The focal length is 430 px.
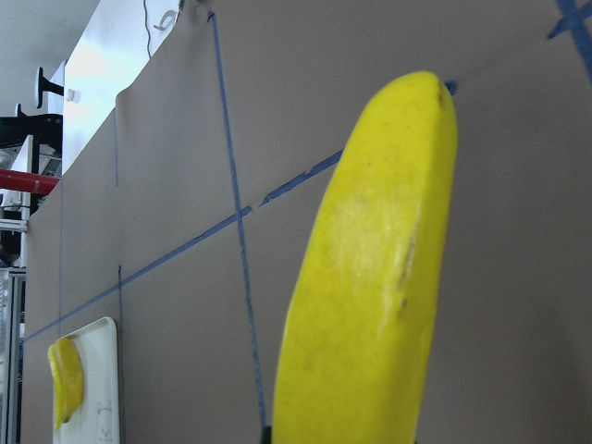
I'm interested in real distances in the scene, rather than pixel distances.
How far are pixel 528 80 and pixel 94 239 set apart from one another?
90.6 centimetres

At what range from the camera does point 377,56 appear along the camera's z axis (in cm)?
41.1

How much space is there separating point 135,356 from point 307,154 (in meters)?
0.501

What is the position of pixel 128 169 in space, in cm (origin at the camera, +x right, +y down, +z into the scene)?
(-33.5, -10.1, 84.7)

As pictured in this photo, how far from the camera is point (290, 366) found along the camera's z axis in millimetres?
115

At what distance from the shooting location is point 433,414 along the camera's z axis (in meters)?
0.332

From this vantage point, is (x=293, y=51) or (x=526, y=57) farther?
(x=293, y=51)

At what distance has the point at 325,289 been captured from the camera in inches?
4.73

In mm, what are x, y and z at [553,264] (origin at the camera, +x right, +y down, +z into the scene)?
(169, 29, 282)

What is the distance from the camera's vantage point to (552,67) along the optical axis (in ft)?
0.967

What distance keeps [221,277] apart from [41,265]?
3.236 feet

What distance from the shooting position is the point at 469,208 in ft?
1.078

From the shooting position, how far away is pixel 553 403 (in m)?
0.273

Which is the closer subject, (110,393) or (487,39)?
(487,39)

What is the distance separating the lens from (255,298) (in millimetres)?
509

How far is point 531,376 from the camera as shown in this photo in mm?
285

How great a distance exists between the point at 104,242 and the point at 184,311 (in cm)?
37.4

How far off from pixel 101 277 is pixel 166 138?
14.15 inches

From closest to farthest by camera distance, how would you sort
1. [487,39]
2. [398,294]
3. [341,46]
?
1. [398,294]
2. [487,39]
3. [341,46]

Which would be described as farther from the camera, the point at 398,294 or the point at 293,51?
the point at 293,51

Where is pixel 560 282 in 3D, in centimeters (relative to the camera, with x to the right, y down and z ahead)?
(17.1, 4.0, 27.8)

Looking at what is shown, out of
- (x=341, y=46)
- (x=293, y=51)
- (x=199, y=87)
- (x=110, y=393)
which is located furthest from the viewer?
(x=110, y=393)

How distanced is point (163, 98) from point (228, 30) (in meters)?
0.205
